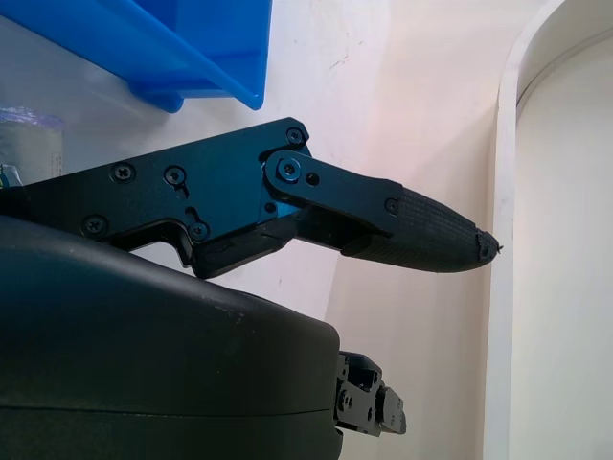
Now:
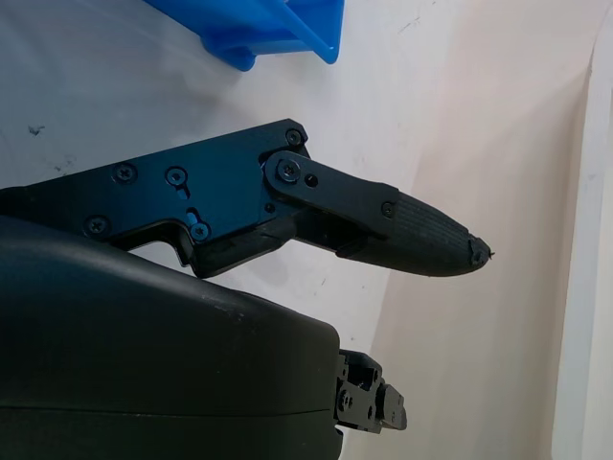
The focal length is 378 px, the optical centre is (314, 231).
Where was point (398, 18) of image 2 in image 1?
[326, 59]
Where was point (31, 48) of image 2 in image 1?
out of view
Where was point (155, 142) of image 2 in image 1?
hidden
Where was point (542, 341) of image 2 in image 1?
[473, 353]
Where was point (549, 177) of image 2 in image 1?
[470, 201]
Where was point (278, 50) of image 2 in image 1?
[204, 95]
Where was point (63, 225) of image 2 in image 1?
on the gripper
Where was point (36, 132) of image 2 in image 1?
out of view
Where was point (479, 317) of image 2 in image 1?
[416, 335]
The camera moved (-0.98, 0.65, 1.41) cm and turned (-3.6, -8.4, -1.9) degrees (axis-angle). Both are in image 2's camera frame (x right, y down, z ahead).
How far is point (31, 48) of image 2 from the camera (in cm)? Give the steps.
Same point in image 1: out of view, so can't triangulate
Depth: about 15.8 cm
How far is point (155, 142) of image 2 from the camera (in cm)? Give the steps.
Same point in image 1: hidden, so can't triangulate
Depth: about 21.3 cm
